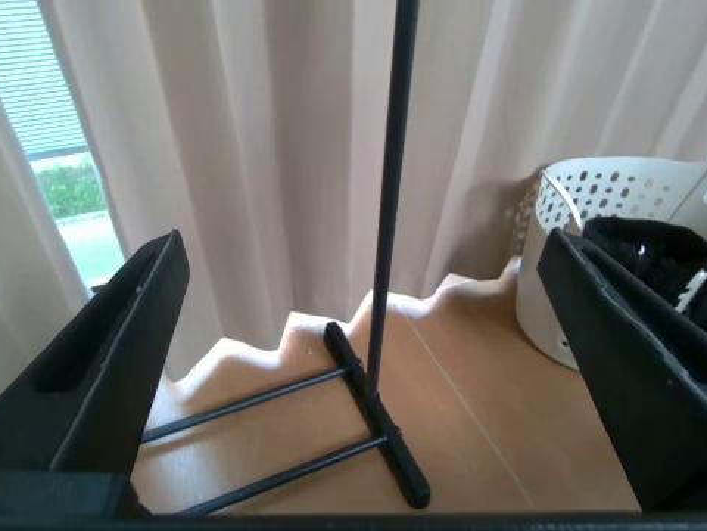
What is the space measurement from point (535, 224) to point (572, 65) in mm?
287

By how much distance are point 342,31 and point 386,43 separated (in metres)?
0.07

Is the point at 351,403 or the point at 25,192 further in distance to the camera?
the point at 351,403

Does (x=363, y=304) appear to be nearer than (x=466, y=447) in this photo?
No

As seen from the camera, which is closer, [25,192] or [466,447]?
[25,192]

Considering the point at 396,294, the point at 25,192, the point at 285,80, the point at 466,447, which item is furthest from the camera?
the point at 396,294

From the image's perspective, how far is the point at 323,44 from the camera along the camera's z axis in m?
0.67

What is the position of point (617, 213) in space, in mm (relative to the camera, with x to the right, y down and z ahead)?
(602, -120, 1126)

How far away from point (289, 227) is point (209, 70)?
13.91 inches

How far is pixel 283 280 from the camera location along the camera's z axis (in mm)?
951

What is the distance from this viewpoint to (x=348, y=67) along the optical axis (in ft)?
2.23

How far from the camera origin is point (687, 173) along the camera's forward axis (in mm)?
1029

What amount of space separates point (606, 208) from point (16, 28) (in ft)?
3.74

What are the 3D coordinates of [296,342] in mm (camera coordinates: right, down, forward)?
(-125, 169, 1051)

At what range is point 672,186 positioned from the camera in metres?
1.05

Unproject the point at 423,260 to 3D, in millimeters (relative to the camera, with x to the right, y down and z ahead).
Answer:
(149, -11, 1048)

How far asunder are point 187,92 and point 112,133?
0.11 m

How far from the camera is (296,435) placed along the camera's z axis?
887 mm

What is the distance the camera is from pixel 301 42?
675 millimetres

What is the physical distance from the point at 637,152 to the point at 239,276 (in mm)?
920

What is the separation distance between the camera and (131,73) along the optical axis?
59.2 cm

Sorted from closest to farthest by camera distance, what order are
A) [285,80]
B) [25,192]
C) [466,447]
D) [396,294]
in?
[25,192] < [285,80] < [466,447] < [396,294]

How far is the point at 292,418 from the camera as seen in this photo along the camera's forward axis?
0.91 metres
